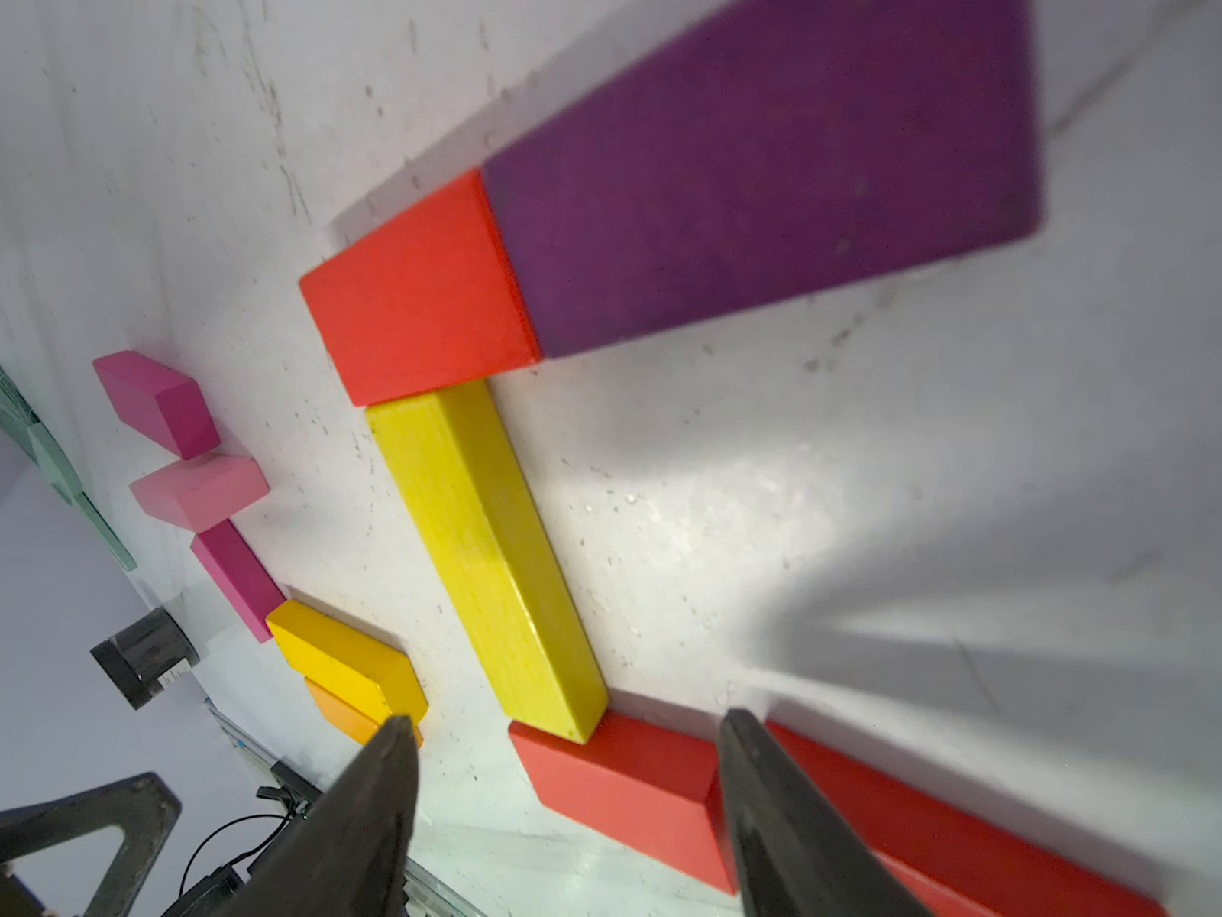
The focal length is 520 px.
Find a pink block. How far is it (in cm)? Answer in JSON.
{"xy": [157, 399], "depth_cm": 19.6}
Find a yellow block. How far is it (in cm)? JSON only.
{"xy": [438, 434], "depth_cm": 10.7}
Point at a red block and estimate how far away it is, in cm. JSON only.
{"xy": [636, 785], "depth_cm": 12.1}
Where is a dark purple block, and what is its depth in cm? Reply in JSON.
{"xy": [809, 150], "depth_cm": 5.2}
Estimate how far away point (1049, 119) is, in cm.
5.2
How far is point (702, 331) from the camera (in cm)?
8.1
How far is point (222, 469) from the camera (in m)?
0.204
